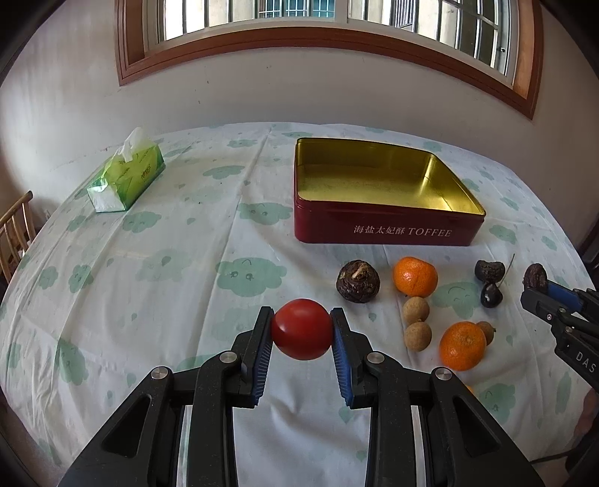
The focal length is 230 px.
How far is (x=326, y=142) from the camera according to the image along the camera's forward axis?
0.321m

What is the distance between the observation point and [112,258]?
21.7cm

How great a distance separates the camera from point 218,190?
30.6cm

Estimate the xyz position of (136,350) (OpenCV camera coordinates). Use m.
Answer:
(-0.144, 0.085, 0.149)

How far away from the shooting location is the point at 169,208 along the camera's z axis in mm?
279

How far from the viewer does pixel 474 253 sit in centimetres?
23.7

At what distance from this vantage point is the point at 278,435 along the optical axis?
0.119 m

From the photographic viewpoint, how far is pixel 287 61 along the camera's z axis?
19.09 inches

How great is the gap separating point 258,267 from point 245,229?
2.25 inches

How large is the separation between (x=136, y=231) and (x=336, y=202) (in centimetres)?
25.4

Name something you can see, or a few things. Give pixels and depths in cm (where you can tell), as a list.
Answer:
- green tissue pack (124, 176): 26.5 cm
- wooden chair (15, 224)
- red toffee tin (382, 228): 22.4 cm
- dark cherry (492, 296): 17.4 cm
- red tomato (302, 327): 10.1 cm

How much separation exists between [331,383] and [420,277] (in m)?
0.109

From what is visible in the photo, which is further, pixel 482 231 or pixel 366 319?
pixel 482 231

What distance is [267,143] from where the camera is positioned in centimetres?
42.2

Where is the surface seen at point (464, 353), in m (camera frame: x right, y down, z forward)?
(0.123, 0.075, 0.130)

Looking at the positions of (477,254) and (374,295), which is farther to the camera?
(477,254)

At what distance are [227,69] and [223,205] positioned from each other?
0.540 meters

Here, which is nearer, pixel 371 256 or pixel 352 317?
pixel 352 317
